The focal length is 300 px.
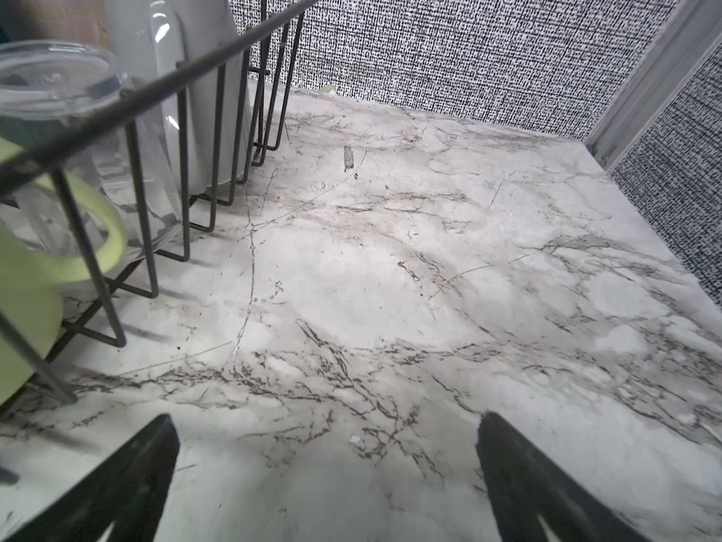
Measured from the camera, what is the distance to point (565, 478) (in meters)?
0.074

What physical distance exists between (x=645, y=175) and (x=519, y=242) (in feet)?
0.924

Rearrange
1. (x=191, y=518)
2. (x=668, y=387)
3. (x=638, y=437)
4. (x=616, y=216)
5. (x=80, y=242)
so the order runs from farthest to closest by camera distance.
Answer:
(x=616, y=216) → (x=668, y=387) → (x=638, y=437) → (x=191, y=518) → (x=80, y=242)

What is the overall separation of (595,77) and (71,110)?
0.544 m

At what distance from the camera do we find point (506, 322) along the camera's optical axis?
8.13 inches

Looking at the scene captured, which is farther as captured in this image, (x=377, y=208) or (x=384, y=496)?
(x=377, y=208)

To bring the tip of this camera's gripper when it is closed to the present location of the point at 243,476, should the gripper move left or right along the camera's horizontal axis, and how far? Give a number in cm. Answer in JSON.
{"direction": "left", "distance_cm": 3.7}

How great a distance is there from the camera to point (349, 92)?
0.435 meters

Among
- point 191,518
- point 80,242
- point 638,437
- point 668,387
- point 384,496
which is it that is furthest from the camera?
point 668,387

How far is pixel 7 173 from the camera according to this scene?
49mm

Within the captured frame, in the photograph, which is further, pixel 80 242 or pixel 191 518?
pixel 191 518

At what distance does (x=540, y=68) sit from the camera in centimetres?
41.2

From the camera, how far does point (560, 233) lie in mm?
281

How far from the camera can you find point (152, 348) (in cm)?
14.8

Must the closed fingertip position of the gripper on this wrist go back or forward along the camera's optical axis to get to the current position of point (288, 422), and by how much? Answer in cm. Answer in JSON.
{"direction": "forward", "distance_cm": 4.7}

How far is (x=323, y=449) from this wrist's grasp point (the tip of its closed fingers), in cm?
5.2

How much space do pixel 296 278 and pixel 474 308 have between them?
11.8cm

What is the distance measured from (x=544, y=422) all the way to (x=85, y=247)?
0.211 meters

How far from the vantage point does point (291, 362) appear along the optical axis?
0.525 ft

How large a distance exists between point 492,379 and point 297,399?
108 millimetres

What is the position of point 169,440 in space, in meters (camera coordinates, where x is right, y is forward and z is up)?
(-0.058, 0.086, -0.048)

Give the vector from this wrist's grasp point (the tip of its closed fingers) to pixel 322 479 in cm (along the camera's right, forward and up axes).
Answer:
(-0.5, 3.6, -3.6)

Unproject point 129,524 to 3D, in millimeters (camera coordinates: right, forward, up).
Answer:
(-60, 73, -61)

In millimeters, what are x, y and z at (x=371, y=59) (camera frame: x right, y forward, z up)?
(12, 411, 272)

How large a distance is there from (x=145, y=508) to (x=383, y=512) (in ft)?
0.300

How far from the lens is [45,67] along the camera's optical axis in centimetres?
11.5

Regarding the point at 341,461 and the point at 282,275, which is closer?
the point at 341,461
